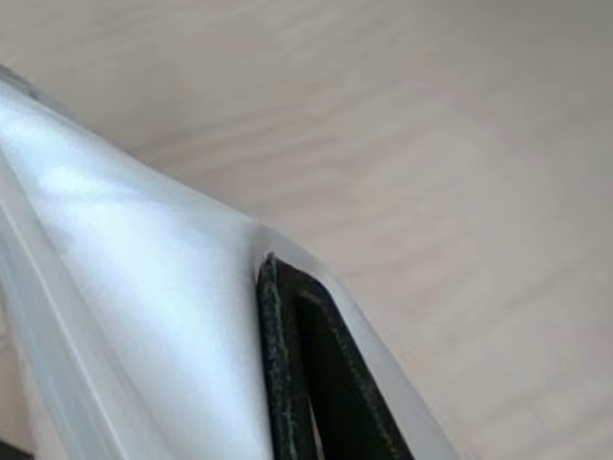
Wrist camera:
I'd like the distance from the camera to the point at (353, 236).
12 in
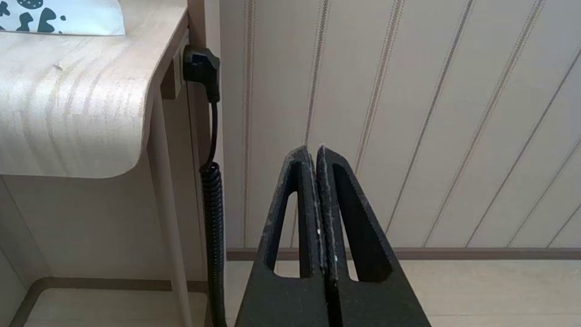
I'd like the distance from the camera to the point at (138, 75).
12 in
